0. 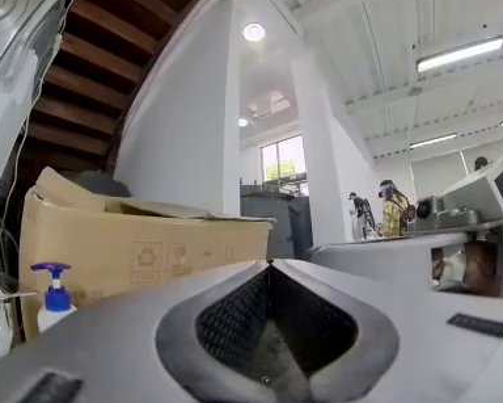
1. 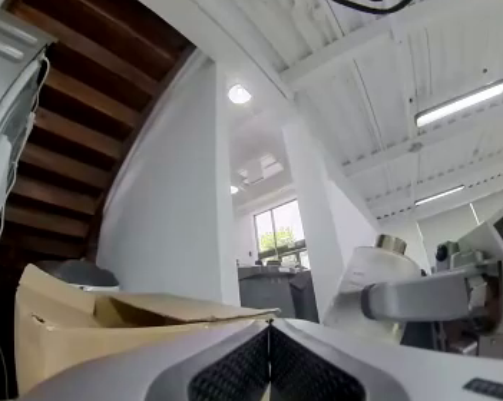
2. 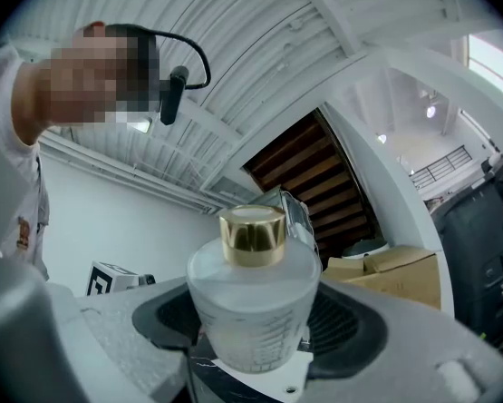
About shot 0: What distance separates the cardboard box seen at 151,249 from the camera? Looks like 32.6 centimeters.
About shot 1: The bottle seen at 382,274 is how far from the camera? 13.5 centimeters from the camera.
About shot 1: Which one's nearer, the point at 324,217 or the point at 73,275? Closer: the point at 73,275
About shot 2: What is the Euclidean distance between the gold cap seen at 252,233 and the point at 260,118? About 189.0 centimeters.
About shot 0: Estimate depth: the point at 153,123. The point at 153,123 sits about 145.5 centimeters away.
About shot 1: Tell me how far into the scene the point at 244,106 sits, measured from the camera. That's 211.0 centimeters.
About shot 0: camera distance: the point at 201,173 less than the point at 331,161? Yes.
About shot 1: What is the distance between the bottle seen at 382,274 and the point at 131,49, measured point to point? Estimated: 182.9 centimeters.
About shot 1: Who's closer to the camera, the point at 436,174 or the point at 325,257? Looks like the point at 325,257.
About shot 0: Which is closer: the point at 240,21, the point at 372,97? The point at 240,21 is nearer.
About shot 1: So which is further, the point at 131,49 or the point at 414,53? The point at 414,53 is deeper.
